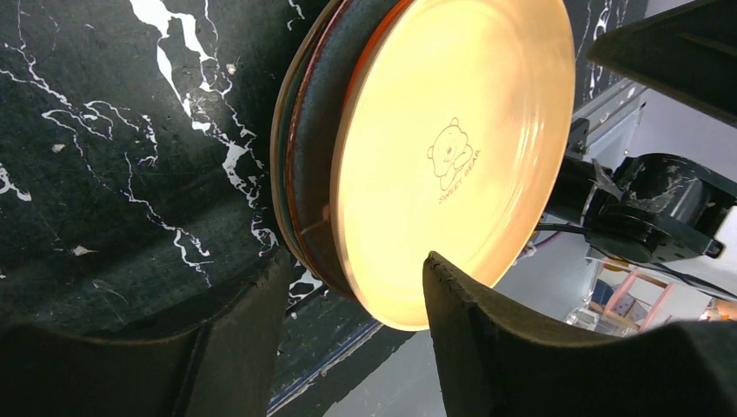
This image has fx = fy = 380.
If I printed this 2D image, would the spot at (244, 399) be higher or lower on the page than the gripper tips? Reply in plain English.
In the 2D image, the spot at (244, 399) appears lower than the gripper tips.

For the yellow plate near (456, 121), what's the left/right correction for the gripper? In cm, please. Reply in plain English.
Measured left/right from the fingertips, the yellow plate near (456, 121) sits 6 cm to the right.

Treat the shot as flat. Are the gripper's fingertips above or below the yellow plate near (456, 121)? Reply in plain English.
The gripper's fingertips appear below the yellow plate near (456, 121) in the shot.

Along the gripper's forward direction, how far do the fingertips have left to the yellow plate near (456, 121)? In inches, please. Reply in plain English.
Ignoring sideways offset, the yellow plate near (456, 121) is ahead of the fingertips along the gripper's axis by 4 in.

